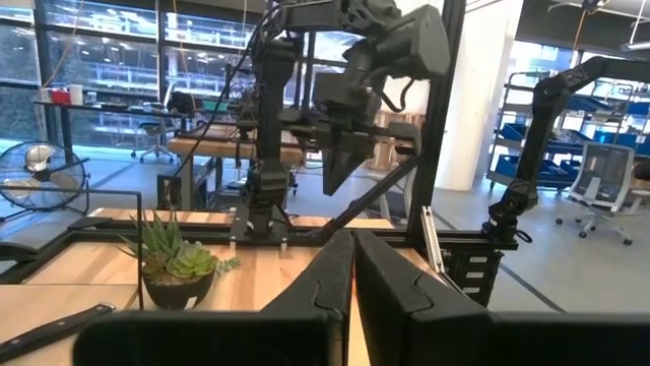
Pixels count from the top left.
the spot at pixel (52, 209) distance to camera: 2.59 m.
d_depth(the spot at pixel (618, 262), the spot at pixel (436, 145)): 2.12 m.
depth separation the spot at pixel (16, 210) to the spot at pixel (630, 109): 1.00 m.
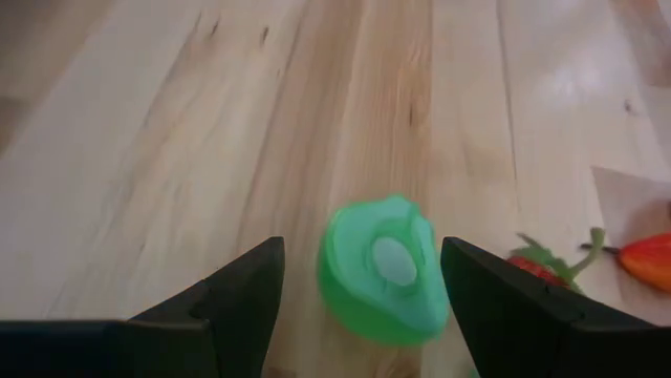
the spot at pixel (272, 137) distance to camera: 0.16 m.
